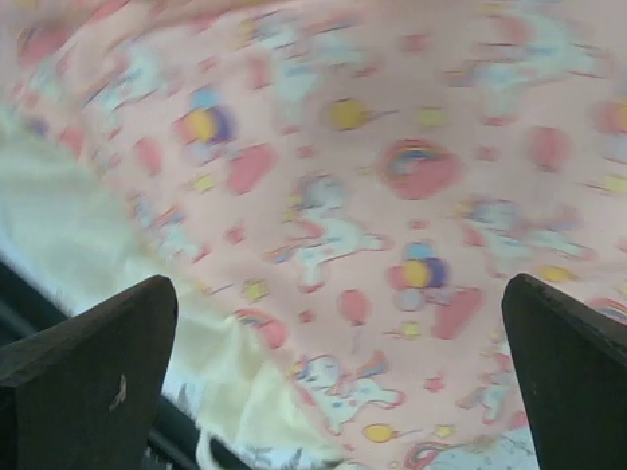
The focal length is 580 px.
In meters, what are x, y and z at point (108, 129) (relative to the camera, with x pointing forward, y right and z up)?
(0.291, -0.101, 0.052)

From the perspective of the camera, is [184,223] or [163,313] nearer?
[163,313]

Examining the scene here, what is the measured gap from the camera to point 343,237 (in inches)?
10.97

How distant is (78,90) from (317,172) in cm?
13.0

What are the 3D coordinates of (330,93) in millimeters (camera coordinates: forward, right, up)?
(251, 8, 62)

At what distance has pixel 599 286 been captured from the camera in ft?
0.87

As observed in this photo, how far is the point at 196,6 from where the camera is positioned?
0.847 ft

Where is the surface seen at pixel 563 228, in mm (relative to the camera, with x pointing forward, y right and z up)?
(244, 107, 3)

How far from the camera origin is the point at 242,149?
26.8 cm

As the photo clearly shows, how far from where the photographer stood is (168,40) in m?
0.27

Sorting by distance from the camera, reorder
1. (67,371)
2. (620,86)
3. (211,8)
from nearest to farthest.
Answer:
(67,371)
(620,86)
(211,8)

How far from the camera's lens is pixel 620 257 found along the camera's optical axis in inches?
9.61

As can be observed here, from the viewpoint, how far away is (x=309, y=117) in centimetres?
25.6

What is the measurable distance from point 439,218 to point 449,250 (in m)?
0.02

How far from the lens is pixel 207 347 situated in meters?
0.40

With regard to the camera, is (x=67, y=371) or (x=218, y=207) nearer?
(x=67, y=371)

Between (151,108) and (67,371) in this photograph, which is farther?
(151,108)

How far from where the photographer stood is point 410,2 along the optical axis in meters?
0.23

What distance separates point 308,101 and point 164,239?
10.8cm

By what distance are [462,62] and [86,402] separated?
0.643 feet

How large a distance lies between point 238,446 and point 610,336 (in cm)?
34.4

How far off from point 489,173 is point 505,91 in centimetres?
3.5

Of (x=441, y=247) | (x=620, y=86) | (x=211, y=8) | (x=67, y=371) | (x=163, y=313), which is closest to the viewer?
(x=67, y=371)
